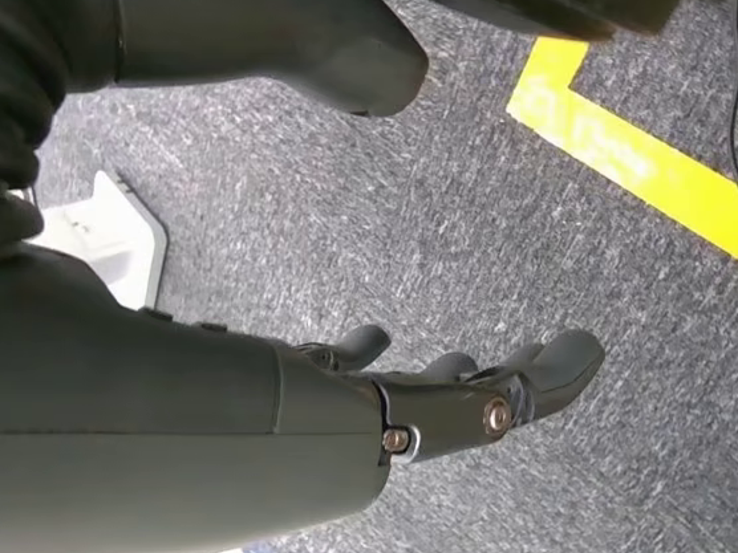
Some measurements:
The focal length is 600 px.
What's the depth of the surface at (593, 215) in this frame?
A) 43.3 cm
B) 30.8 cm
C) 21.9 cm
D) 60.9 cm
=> A
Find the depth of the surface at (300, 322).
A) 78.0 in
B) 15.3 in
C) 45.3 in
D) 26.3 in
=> D
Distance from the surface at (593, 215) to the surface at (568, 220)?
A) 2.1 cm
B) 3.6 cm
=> A
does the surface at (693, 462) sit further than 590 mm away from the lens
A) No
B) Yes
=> A
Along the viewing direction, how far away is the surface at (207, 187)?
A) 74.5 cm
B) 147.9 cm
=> A
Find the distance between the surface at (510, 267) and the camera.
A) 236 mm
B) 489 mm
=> B
